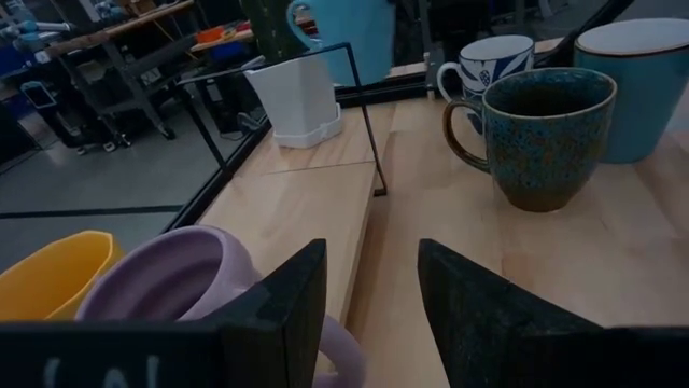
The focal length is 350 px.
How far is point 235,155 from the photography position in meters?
0.579

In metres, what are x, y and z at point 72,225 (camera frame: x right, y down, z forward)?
(-1.850, 0.192, 2.325)

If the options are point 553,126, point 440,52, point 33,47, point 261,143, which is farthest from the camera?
point 33,47

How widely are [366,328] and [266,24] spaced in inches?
17.02

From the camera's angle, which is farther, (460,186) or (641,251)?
(460,186)

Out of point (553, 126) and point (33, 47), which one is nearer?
point (553, 126)

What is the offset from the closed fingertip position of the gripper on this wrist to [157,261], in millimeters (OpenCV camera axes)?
(-114, 16, 81)

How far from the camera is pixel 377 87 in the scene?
652 mm

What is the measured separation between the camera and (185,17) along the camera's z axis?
3.708 metres

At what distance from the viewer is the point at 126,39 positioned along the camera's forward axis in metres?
3.457

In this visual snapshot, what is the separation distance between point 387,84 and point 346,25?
32.9 centimetres

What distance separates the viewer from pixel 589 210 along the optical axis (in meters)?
0.325

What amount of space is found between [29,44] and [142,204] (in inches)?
95.35

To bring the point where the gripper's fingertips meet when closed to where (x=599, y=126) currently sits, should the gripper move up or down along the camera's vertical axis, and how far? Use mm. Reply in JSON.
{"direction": "up", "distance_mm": 74}

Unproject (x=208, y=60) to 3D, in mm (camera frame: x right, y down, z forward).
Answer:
(-1298, -1276, 3245)

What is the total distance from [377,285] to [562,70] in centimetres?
26.0

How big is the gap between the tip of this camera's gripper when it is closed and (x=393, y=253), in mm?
238

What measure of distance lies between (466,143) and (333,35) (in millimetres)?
226

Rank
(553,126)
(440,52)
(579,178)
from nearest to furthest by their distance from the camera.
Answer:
(553,126)
(579,178)
(440,52)

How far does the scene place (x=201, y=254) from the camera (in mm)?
193

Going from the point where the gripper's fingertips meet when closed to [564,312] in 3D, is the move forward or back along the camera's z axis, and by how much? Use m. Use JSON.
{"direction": "back", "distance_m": 0.046}

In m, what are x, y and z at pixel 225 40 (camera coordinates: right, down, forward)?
(-1.012, -1.306, 2.886)

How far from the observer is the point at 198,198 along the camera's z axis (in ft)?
1.612

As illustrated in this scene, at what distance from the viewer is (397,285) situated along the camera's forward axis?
311 millimetres

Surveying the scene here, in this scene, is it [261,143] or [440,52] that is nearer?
[440,52]

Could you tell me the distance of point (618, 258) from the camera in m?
0.279

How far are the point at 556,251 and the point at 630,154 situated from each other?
15.2 centimetres
